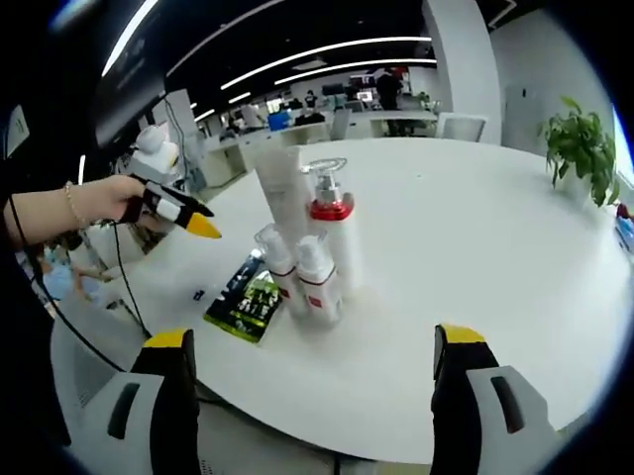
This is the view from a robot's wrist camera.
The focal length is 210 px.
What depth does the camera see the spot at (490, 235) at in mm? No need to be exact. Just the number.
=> 274
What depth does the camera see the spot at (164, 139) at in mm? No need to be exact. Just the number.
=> 224
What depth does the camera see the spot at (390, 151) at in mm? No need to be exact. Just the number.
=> 740
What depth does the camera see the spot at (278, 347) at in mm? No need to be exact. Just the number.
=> 222
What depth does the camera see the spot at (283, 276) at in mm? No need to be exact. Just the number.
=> 204
